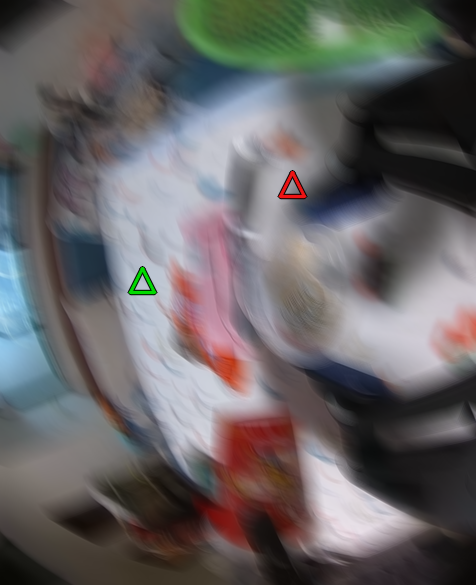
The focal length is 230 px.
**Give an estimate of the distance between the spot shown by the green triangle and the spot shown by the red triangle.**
about 28.8 centimeters

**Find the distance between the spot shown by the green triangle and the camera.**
about 35.1 centimeters

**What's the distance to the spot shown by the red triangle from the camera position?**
about 14.7 centimeters

